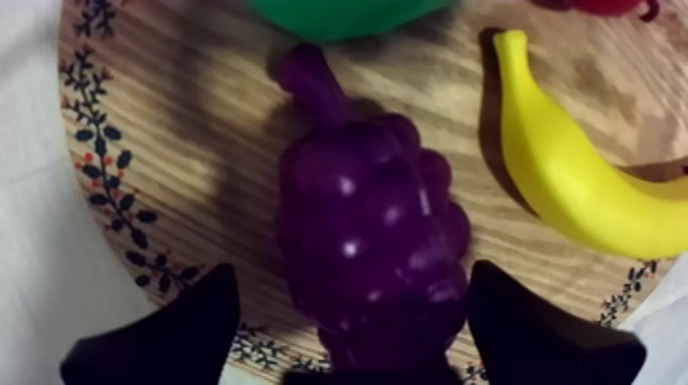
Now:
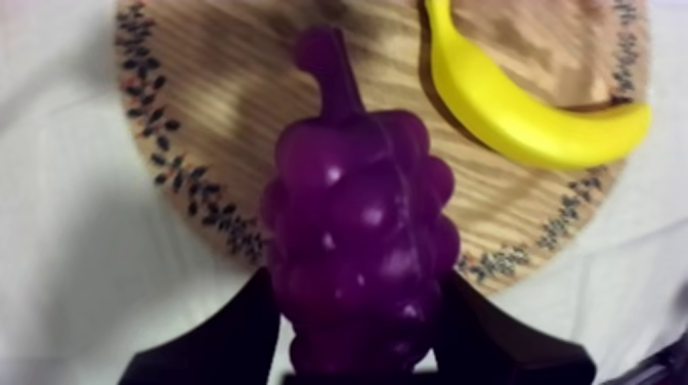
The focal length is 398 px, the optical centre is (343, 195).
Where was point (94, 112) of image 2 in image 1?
[53, 189]
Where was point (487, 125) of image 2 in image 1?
[569, 219]
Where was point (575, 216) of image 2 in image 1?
[638, 287]
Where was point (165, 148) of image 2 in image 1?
[143, 245]
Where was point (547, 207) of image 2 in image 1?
[610, 282]
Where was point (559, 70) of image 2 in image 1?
[641, 120]
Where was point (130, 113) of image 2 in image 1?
[92, 200]
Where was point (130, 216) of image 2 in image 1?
[115, 309]
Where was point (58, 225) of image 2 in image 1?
[37, 311]
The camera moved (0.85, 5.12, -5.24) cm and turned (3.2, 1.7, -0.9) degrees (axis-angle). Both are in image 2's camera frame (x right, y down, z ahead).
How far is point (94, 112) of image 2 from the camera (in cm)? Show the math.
In image 1: (53, 189)
Lens distortion: too large to triangulate
Depth ~ 19.1 cm
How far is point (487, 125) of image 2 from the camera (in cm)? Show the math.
In image 1: (569, 219)
Lens distortion: too large to triangulate
Depth ~ 18.2 cm
